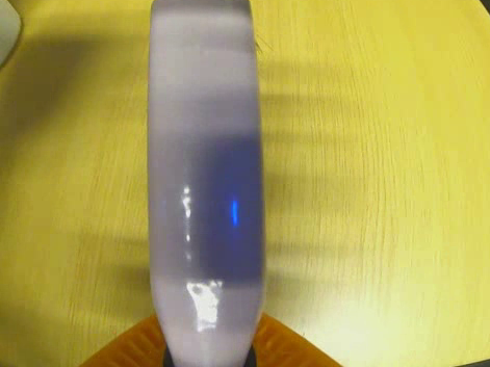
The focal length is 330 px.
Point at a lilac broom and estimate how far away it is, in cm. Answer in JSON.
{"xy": [202, 155], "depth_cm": 9.3}
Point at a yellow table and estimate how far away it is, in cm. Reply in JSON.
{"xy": [418, 165], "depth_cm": 20.2}
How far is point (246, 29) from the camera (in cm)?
10.1
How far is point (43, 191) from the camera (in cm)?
23.6
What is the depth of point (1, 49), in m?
0.271
